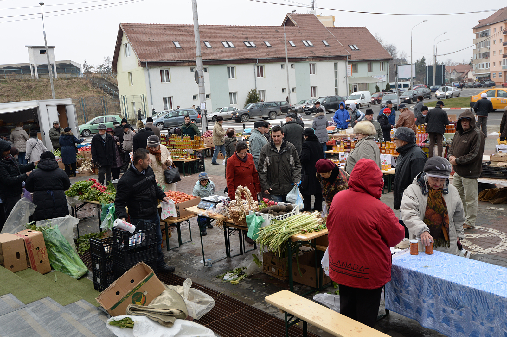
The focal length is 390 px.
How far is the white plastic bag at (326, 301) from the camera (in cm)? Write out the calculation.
Opposite edges: (313, 297), (339, 310)
Real size ≈ 32.9 cm
Size in pixels = √((339 − 313)² + (310 − 297)²) = 29 px
Depth = focal length × real size / size in pixels = 390 × 32.9 / 29 = 442.4 cm
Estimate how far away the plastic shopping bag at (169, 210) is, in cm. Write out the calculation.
Opposite edges: (169, 199), (169, 216)
Real size ≈ 27.8 cm
Size in pixels = 216 − 199 = 17 px
Depth = focal length × real size / size in pixels = 390 × 27.8 / 17 = 637.8 cm
